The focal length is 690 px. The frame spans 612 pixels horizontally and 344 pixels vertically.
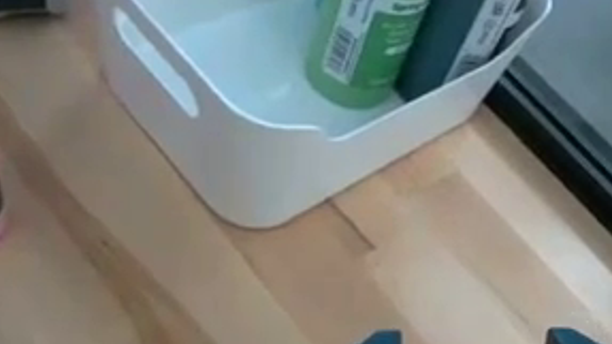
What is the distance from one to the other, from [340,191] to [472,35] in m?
0.10

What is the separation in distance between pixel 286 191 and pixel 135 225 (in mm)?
68

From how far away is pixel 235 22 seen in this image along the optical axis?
0.40 meters

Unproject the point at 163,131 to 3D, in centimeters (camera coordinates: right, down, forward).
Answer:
(-6.2, -1.7, 33.1)

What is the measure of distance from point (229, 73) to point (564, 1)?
191.3cm

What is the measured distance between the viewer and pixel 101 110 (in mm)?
353

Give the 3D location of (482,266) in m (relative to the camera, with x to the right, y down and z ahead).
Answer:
(0.089, 0.047, 0.340)

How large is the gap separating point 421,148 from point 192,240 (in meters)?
0.14

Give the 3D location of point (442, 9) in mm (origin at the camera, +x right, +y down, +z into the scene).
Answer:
(68, -79, 342)

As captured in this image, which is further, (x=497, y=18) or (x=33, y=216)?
(x=497, y=18)

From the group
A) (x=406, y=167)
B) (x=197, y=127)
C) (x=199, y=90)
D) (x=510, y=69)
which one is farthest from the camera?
(x=510, y=69)

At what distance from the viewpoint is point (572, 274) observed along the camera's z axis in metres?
0.35

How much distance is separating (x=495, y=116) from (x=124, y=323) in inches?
9.46

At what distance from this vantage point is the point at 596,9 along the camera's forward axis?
2.06 meters

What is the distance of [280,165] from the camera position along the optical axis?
28.4 cm

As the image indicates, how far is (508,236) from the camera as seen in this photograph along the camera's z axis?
1.164 ft

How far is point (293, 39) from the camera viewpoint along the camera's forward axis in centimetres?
40.5

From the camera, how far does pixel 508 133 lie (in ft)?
1.32

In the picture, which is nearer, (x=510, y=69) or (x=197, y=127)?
(x=197, y=127)

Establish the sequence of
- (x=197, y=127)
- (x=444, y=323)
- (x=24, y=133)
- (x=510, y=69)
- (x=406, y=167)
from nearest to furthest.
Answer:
(x=197, y=127), (x=444, y=323), (x=24, y=133), (x=406, y=167), (x=510, y=69)

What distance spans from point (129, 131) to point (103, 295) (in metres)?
0.09

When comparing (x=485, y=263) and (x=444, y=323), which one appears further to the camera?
(x=485, y=263)

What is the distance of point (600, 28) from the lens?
78.94 inches
